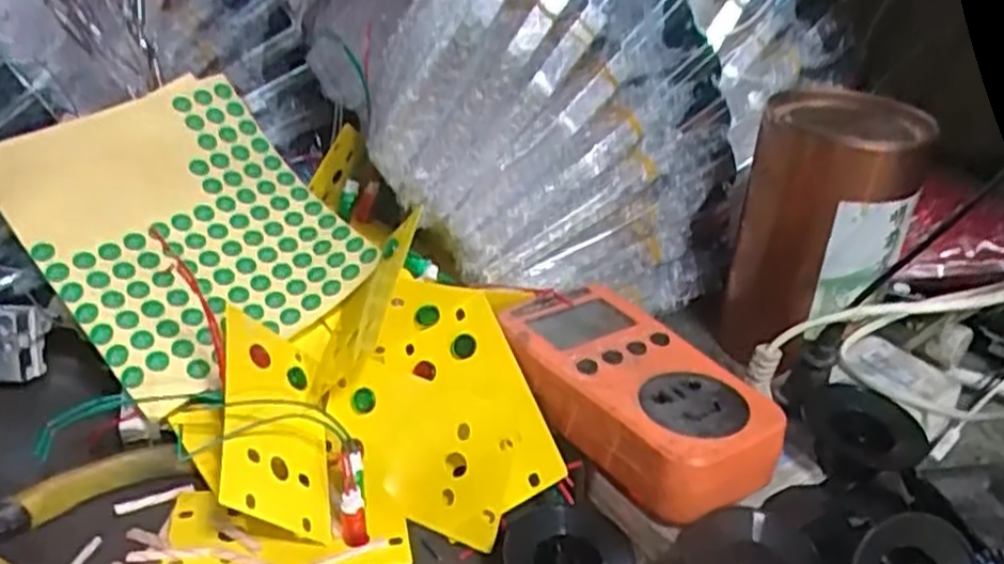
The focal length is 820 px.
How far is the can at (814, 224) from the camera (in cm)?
45.1
